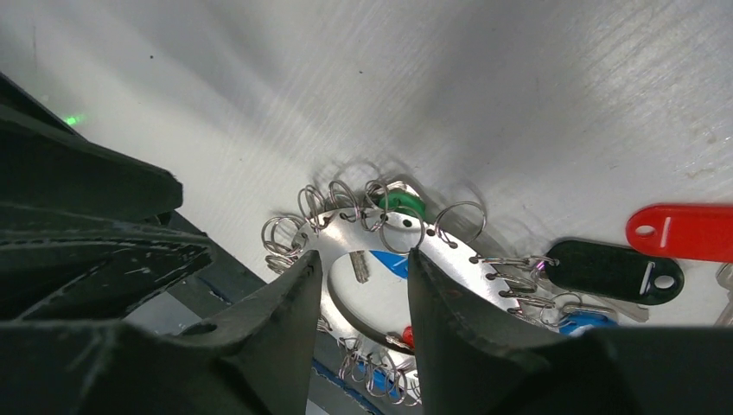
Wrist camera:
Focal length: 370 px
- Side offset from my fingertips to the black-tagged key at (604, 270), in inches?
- 3.8in right, more or less.
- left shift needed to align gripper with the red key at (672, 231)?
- nope
